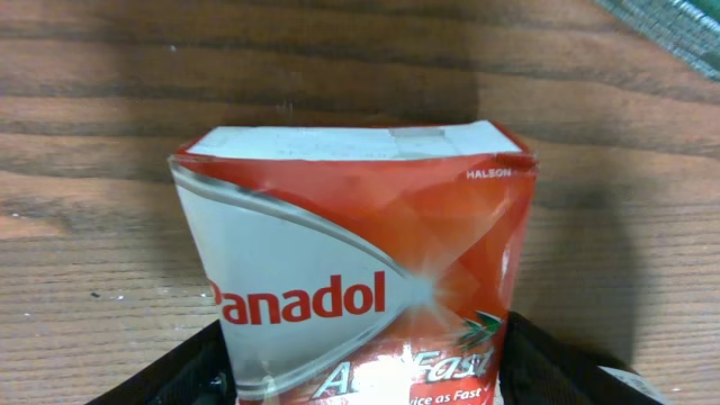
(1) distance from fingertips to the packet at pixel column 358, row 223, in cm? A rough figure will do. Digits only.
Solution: 4
